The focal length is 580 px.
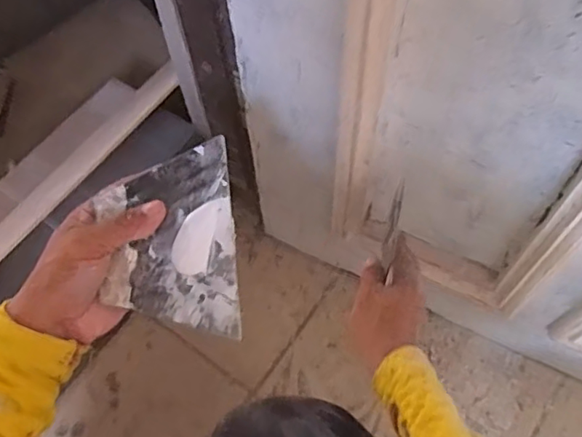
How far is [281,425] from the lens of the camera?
406 millimetres

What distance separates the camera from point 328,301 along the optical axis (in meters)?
0.78

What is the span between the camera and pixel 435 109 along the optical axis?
462 mm

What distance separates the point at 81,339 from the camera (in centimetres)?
40.5

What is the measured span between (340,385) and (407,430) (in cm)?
27.9

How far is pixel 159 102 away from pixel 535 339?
1.862 feet

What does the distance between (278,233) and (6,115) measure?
84.7 centimetres

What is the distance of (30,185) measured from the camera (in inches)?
43.13

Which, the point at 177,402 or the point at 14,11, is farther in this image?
the point at 14,11

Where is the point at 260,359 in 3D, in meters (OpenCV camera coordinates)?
(-0.040, 0.181, 0.742)

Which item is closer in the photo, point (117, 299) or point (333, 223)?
point (117, 299)

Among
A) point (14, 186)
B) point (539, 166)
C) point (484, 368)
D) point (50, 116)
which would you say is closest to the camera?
point (539, 166)

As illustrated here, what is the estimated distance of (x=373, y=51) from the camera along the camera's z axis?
398 mm

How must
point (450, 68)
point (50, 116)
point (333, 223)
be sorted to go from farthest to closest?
point (50, 116)
point (333, 223)
point (450, 68)

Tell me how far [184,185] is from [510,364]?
51.1 centimetres

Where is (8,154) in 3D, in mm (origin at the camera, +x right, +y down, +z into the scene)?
(-622, -140, 1270)

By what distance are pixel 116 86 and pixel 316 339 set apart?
72.6cm

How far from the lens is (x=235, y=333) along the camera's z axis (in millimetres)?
398

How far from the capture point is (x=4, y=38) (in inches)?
56.25

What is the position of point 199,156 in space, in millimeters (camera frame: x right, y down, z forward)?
(-67, -45, 420)

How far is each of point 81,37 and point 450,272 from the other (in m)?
1.09

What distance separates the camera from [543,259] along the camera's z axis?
0.51m
